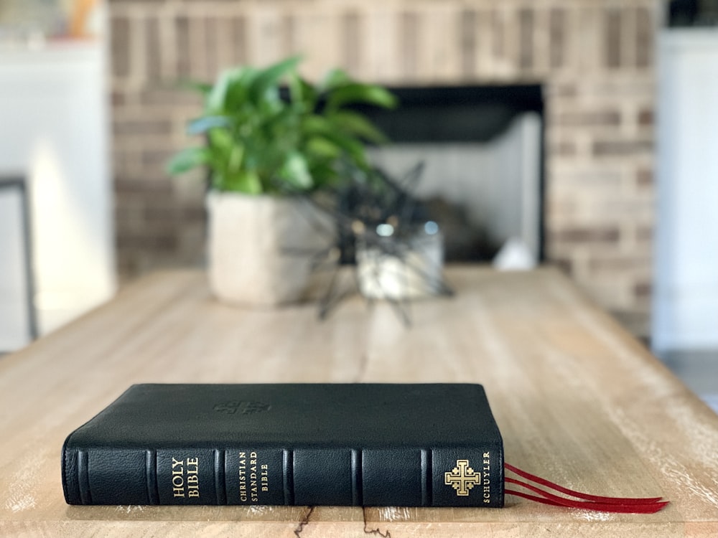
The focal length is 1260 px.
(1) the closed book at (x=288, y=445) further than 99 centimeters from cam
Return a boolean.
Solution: false
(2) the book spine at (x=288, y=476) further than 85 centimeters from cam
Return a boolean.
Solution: false
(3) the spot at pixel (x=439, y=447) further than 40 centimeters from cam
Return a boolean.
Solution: true
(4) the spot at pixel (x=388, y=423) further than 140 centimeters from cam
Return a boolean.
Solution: false
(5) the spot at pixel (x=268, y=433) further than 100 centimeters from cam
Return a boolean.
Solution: false
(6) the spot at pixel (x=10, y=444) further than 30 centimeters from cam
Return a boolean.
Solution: true
